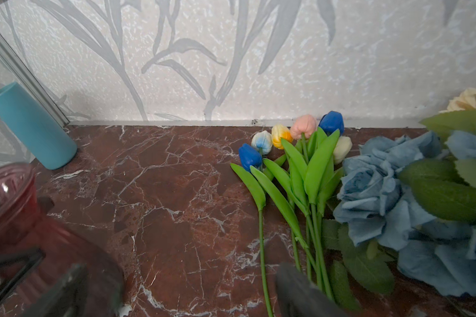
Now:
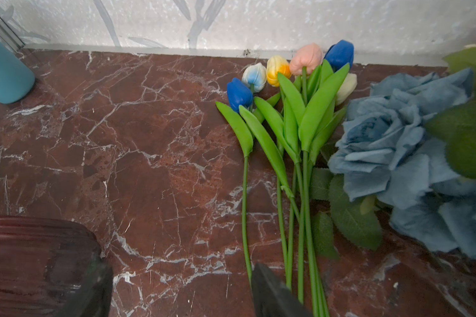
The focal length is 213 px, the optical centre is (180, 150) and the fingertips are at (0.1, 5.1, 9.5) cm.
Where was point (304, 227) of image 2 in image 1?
[321, 276]
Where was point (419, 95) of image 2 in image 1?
[391, 153]
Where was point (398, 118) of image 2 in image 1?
[377, 172]
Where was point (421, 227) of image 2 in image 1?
[426, 270]
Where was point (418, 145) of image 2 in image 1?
[401, 194]
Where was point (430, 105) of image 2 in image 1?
[400, 161]
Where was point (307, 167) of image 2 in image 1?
[316, 219]
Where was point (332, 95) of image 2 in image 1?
[329, 155]
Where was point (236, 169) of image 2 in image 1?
[252, 223]
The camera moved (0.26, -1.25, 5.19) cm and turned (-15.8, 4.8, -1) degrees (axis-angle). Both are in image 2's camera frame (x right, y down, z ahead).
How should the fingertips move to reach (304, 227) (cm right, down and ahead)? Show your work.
Same point in image 1: (321, 276)
Lens distortion: small, but non-square pixels can throw off triangulation
Depth by eye ≈ 23.1 cm
Right of the camera ≈ 13.5 cm
Down from the camera ≈ 7.7 cm
From the fingertips = (right, down, depth) − fingertips = (13.5, 7.7, 23.1) − (0.1, 5.1, 9.5) = (13.4, 2.6, 13.6) cm
Between the fingers? no
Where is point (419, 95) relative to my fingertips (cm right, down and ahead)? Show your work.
Same point in image 1: (391, 153)
Lens distortion: small
With the camera's turn undone = (391, 153) rotated by (15.8, -4.8, 1) degrees = (364, 98)
Shift in x = 364 − 419 = -55 px
Pixels from centre = 364 − 180 = 184 px
Depth = (focal length × move right − pixels from centre × move ahead) ÷ shift = (213 × 0.26 − 184 × 5.19) ÷ (-55) = (55.38 − 954.96) ÷ (-55) = -899.58 ÷ (-55) = 16.4 cm
Right of the camera ≈ 18.5 cm
Down from the camera ≈ -4.0 cm
From the fingertips = (right, down, depth) − fingertips = (18.5, -4.0, 16.4) − (0.1, 5.1, 9.5) = (18.4, -9.1, 6.9) cm
Between the fingers? no
